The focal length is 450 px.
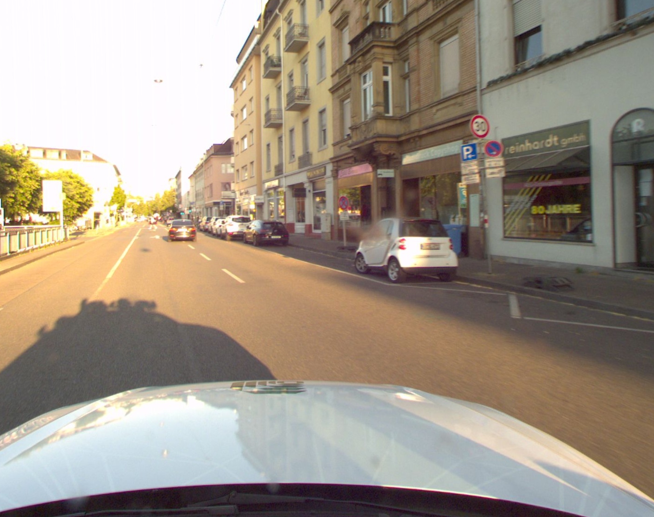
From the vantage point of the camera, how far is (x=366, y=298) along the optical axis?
28.5ft

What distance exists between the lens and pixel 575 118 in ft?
37.7

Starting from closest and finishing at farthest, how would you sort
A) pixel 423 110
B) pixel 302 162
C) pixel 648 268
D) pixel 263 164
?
pixel 648 268, pixel 423 110, pixel 302 162, pixel 263 164

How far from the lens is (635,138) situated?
10373 mm

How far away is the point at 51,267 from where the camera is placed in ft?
45.7

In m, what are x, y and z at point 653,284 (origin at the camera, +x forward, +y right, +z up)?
(9.93, 6.24, -0.42)

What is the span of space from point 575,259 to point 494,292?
3.23m

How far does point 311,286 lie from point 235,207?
52.5m

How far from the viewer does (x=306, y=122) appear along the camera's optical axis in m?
28.9

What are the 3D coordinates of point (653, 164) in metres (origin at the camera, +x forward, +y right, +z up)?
(10.74, 6.92, 2.08)

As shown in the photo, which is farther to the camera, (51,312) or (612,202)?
(612,202)

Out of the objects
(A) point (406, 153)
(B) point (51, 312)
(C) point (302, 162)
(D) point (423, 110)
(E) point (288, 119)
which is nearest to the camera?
(B) point (51, 312)

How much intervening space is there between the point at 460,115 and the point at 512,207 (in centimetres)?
334

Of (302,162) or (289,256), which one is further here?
(302,162)

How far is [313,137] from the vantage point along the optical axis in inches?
1082

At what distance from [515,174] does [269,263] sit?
7758mm

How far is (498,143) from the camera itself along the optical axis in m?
11.5

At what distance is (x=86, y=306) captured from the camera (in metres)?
7.73

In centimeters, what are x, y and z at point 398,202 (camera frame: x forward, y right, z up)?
(1882, 274, 230)

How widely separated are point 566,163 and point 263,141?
29.3 metres

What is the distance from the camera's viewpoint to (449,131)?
51.4ft

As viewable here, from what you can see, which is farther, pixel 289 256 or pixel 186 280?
pixel 289 256

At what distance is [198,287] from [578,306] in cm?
717
